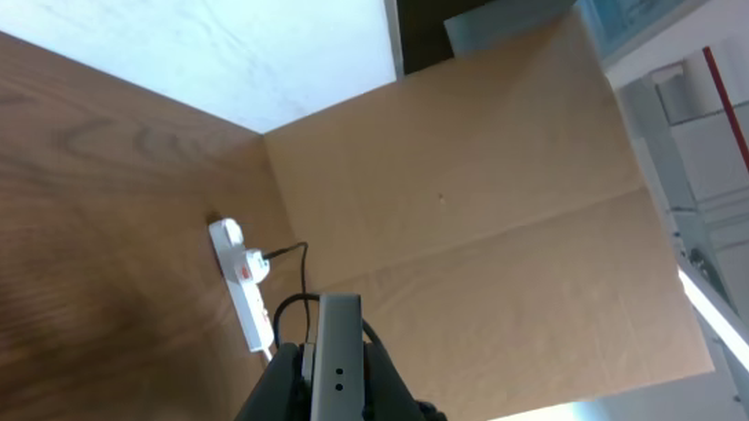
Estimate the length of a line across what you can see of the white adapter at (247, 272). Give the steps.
True size ≈ 20.7 cm
Endpoints: (228, 219), (272, 343)
Size in pixels = sqrt((272 - 228)^2 + (343 - 219)^2) = 132 px
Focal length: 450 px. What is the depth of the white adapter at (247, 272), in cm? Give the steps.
Distance = focal length * true size / size in pixels = 450 * 20.7 / 132 = 70.6 cm
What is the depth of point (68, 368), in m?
0.36
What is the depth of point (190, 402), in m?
0.50
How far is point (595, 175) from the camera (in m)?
0.93
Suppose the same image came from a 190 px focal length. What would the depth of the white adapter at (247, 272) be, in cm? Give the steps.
Distance = focal length * true size / size in pixels = 190 * 20.7 / 132 = 29.8 cm
